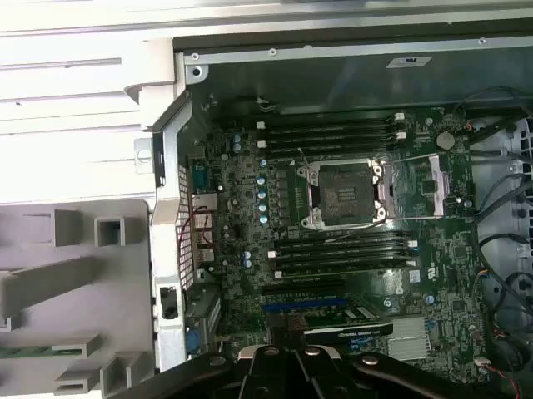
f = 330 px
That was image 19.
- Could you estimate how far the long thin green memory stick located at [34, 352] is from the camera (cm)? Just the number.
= 34.3
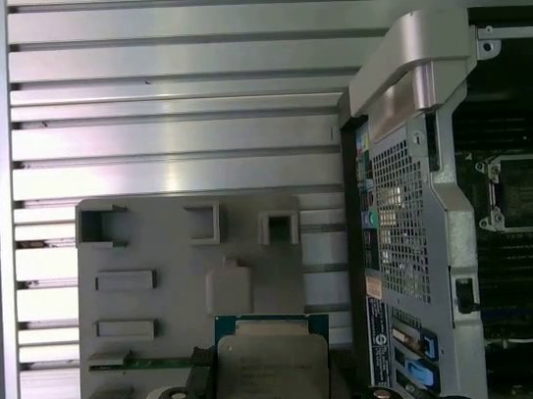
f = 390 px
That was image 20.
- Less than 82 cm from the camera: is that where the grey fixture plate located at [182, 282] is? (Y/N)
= Y
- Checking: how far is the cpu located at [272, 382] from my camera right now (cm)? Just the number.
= 14.0
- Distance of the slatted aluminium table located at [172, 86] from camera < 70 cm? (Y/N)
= Y
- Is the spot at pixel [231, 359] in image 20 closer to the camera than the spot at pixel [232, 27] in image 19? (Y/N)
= Y
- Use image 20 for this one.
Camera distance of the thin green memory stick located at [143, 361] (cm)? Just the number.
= 35.3
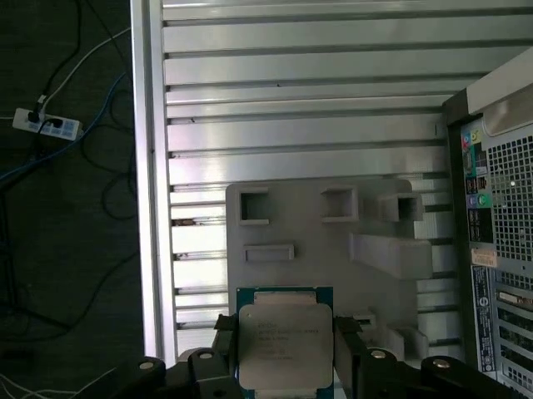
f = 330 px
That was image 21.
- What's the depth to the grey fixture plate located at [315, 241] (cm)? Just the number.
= 37.9
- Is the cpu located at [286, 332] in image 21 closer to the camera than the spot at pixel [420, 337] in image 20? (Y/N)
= Y
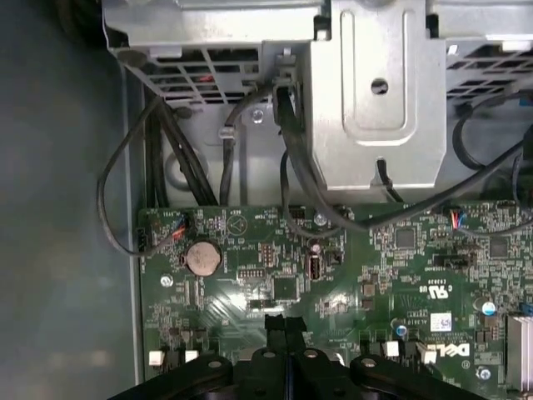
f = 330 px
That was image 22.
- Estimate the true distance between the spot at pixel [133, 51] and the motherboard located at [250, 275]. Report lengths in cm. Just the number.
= 13.5
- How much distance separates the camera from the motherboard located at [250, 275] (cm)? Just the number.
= 20.3
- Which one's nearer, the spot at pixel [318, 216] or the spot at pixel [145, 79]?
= spot at pixel [145, 79]
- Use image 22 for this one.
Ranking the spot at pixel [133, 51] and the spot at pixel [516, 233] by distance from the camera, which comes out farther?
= spot at pixel [516, 233]
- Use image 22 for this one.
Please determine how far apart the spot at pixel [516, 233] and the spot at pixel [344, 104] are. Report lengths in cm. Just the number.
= 16.3
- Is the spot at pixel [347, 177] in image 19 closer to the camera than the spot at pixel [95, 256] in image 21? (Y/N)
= Y
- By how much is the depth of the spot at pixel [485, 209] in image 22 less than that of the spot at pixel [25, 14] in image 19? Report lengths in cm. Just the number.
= 17.7
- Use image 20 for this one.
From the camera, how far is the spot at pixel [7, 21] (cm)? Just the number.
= 38.8
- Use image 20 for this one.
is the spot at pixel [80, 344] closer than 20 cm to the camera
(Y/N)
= N
